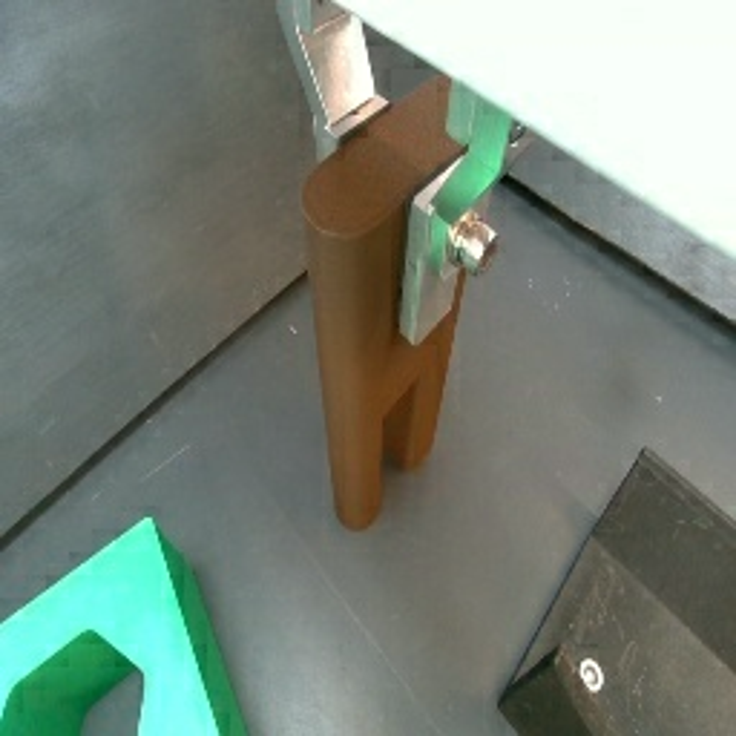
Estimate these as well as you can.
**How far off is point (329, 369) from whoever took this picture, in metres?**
around 0.16 m

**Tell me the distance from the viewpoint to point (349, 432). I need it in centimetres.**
around 18 cm

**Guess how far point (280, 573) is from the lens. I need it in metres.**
around 0.22 m

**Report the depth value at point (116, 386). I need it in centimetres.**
around 25 cm

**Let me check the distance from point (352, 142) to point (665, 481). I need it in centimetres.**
around 18 cm

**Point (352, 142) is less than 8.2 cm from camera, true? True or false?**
false

